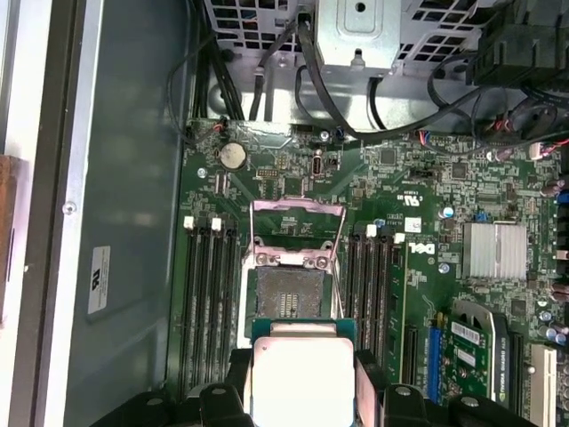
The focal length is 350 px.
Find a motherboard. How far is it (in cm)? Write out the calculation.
Pixel: (439, 244)
Endpoints: (174, 257), (551, 284)
Size in pixels = sqrt((551 - 174)^2 + (284 - 257)^2) = 378 px
Real size ≈ 29.8 cm
Distance from the camera = focal length * real size / size in pixels = 350 * 29.8 / 378 = 27.6 cm
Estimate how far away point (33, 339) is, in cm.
12.2
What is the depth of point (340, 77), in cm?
29.8
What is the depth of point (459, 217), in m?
0.279
